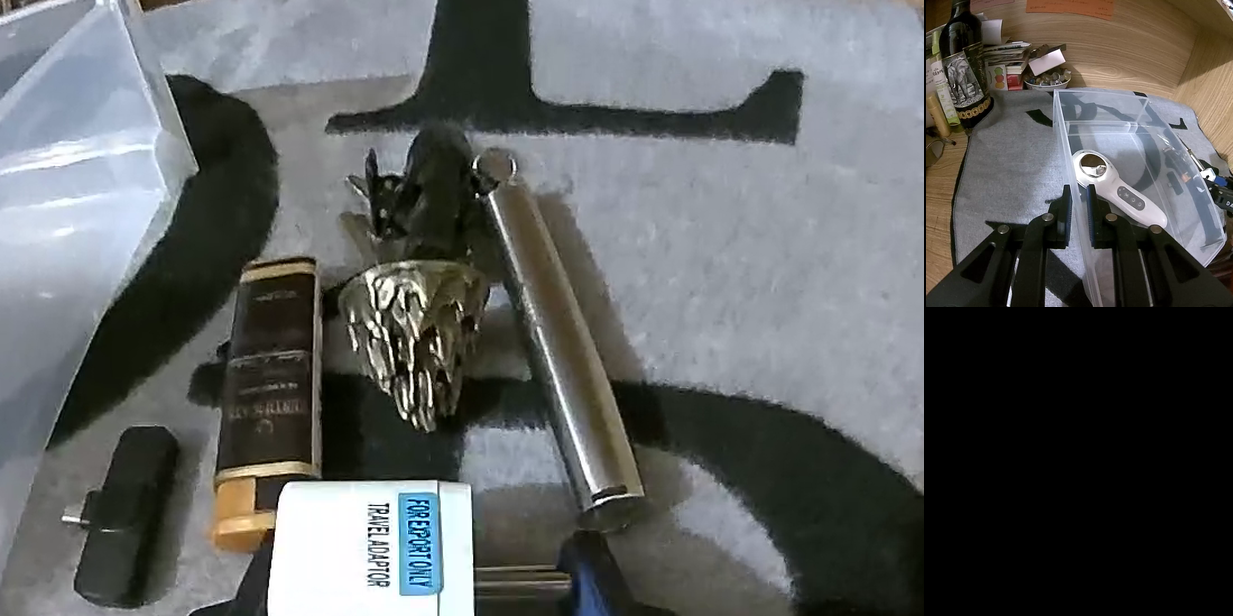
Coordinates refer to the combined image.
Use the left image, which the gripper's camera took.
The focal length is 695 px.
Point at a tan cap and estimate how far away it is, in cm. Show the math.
Location: (247, 510)
Edges: (239, 552), (248, 477)
Size in the image = √((248 − 239)² + (552 − 477)²) = 76 px
Actual size ≈ 1.6 cm
Depth = focal length × actual size ÷ size in the image = 695 × 1.6 ÷ 76 = 14.6 cm
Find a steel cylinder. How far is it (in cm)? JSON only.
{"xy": [571, 358], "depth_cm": 14.5}
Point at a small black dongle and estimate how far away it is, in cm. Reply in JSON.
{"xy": [128, 526], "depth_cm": 14.4}
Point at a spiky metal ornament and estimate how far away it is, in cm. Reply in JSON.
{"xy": [414, 325], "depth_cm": 14.6}
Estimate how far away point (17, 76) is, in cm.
19.4
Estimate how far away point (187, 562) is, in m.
0.141
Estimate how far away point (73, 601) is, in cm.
13.7
